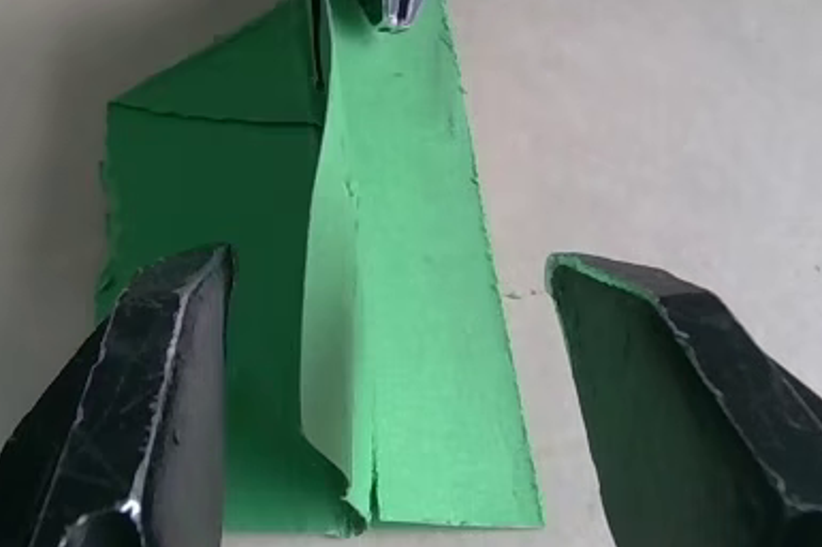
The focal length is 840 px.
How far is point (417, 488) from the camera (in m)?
0.127
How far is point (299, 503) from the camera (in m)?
0.121
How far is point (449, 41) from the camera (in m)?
0.184
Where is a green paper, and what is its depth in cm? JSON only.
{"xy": [368, 114], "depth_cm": 16.5}
